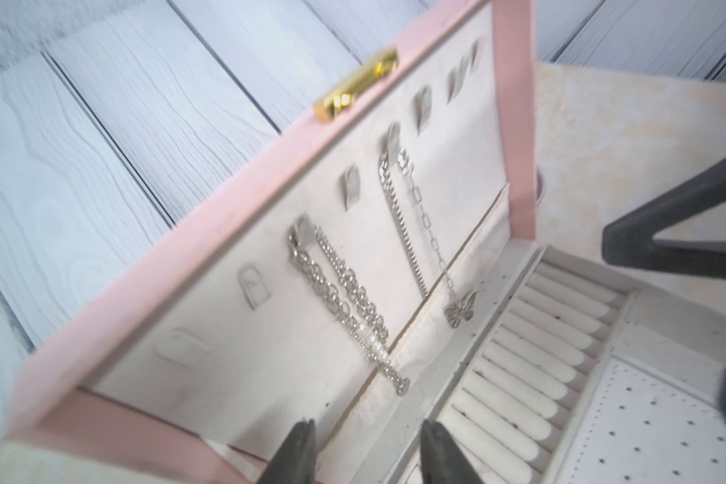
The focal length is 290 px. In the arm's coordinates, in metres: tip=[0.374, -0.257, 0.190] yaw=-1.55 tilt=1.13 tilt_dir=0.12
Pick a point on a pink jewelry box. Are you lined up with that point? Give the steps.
Pink jewelry box: pixel (110, 359)
Where the gripper would land, going straight down: (395, 459)
Gap right in the image ≈ -0.055 m
Gap up in the image ≈ 0.009 m
Image right, in the arm's axes = (cos(yaw), sin(yaw)) = (cos(-1.55), sin(-1.55)) = (0.021, -1.000)
Image up, in the arm's axes = (-sin(yaw), cos(yaw)) = (1.000, 0.021)
Move = gap right * image right + gap up * image up = -0.055 * (0.021, -1.000) + 0.009 * (1.000, 0.021) = (0.008, 0.055) m
Target = tip + move = (0.374, -0.257) + (0.008, 0.055) = (0.382, -0.202) m
Distance to move = sqrt(0.008^2 + 0.055^2) = 0.056 m
Lined up (within 0.02 m)? 0.056 >= 0.02, so no
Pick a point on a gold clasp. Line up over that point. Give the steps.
Gold clasp: pixel (379, 66)
Where the gripper would land, going straight down: (395, 459)
Gap right in the image ≈ 0.023 m (measured in the arm's xy plane; from this camera angle, the point appears left of the landing spot)
Gap up in the image ≈ 0.075 m
Image right, in the arm's axes = (cos(yaw), sin(yaw)) = (cos(-1.55), sin(-1.55)) = (0.021, -1.000)
Image up, in the arm's axes = (-sin(yaw), cos(yaw)) = (1.000, 0.021)
Move = gap right * image right + gap up * image up = 0.023 * (0.021, -1.000) + 0.075 * (1.000, 0.021) = (0.075, -0.021) m
Target = tip + move = (0.374, -0.257) + (0.075, -0.021) = (0.449, -0.278) m
Distance to move = sqrt(0.075^2 + (-0.021)^2) = 0.078 m
Already lined up (within 0.02 m)? 0.078 >= 0.02, so no
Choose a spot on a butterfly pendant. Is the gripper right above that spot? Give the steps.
Butterfly pendant: pixel (458, 310)
Where the gripper would land, going straight down: (395, 459)
Gap right in the image ≈ 0.055 m
Gap up in the image ≈ 0.078 m
Image right, in the arm's axes = (cos(yaw), sin(yaw)) = (cos(-1.55), sin(-1.55)) = (0.021, -1.000)
Image up, in the arm's axes = (-sin(yaw), cos(yaw)) = (1.000, 0.021)
Move = gap right * image right + gap up * image up = 0.055 * (0.021, -1.000) + 0.078 * (1.000, 0.021) = (0.079, -0.053) m
Target = tip + move = (0.374, -0.257) + (0.079, -0.053) = (0.453, -0.310) m
Distance to move = sqrt(0.079^2 + (-0.053)^2) = 0.095 m
Lined up (within 0.02 m)? 0.095 >= 0.02, so no
